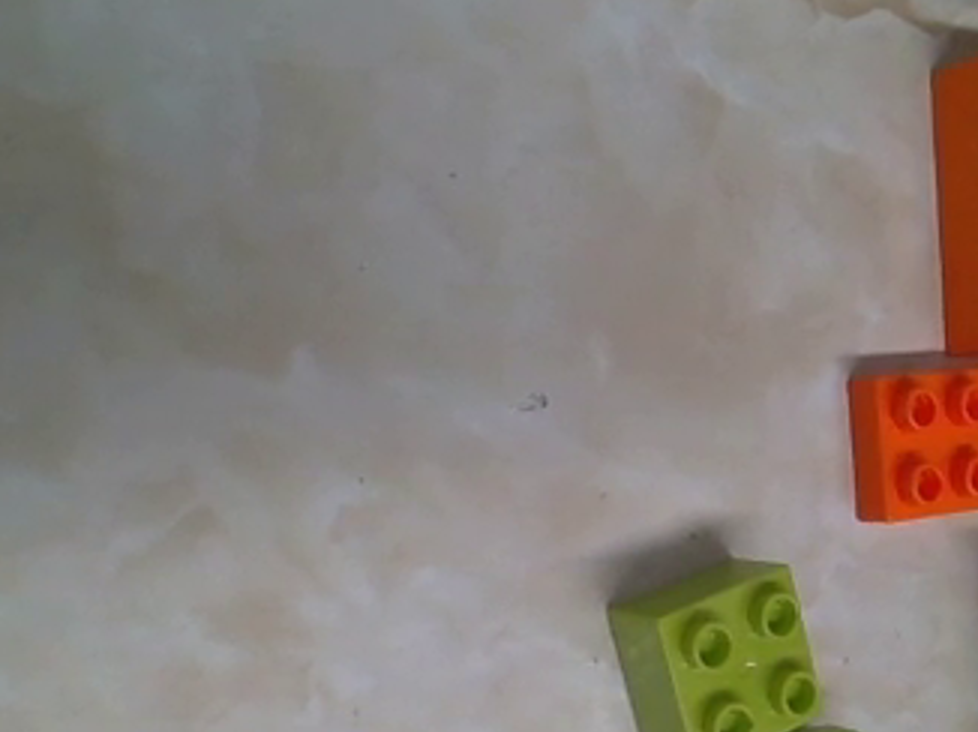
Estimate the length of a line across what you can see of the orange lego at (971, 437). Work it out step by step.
Real span ≈ 3.1 cm
Edges: (967, 371), (976, 509)
Span in the image = √((976 − 967)² + (509 − 371)²) = 138 px
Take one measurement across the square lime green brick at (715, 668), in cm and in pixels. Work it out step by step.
Real span ≈ 3.6 cm
Edges: (628, 692), (807, 643)
Span in the image = √((807 − 628)² + (692 − 643)²) = 186 px
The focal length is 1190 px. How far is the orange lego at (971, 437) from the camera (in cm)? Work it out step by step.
Depth = focal length × real span / span in the image = 1190 × 3.1 / 138 = 26.7 cm
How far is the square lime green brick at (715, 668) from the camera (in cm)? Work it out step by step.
Depth = focal length × real span / span in the image = 1190 × 3.6 / 186 = 23.0 cm
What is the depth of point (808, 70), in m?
0.251
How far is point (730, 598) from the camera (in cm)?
22.2
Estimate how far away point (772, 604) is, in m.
0.222
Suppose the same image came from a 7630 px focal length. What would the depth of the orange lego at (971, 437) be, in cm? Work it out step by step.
Depth = focal length × real span / span in the image = 7630 × 3.1 / 138 = 171.4 cm
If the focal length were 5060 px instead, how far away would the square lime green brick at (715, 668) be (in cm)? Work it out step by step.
Depth = focal length × real span / span in the image = 5060 × 3.6 / 186 = 97.9 cm
